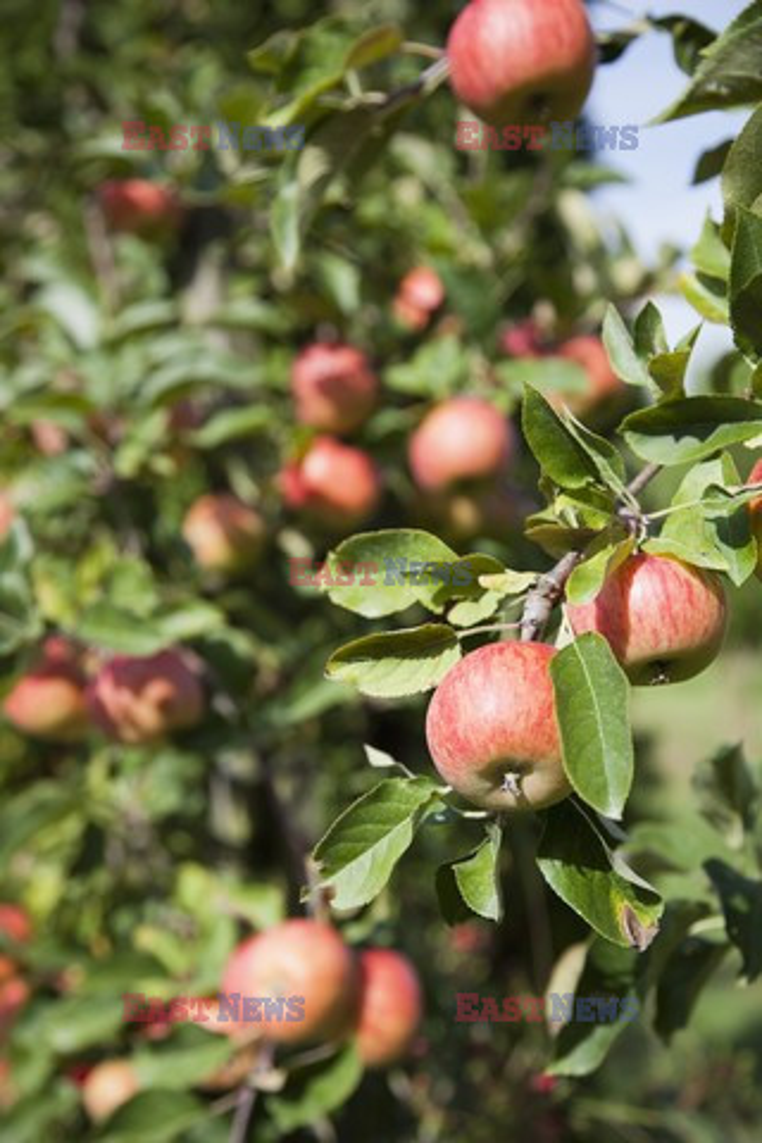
Q: Find how much deeper point x=529, y=36 is than the green leaf @ x=594, y=722 in this image.
A: 249 millimetres
Q: How far is the ripe apple @ x=498, y=729 from me, looking through this camera?
A: 814 millimetres
Q: Less than 2000 millimetres from the camera: is that where point x=556, y=848 is? Reply YES or NO.
A: YES
Q: How much distance separates the camera from point x=586, y=834?
A: 852 millimetres
Q: Could you check if point x=634, y=629 is closer to the camera than 300 millimetres? Reply YES or NO.
A: NO
Q: how far is it the ripe apple @ x=498, y=729 to the green leaf @ x=594, y=722
A: 46 millimetres
Q: I'd like to know the distance between point x=586, y=834 and point x=529, y=36.
A: 443 millimetres
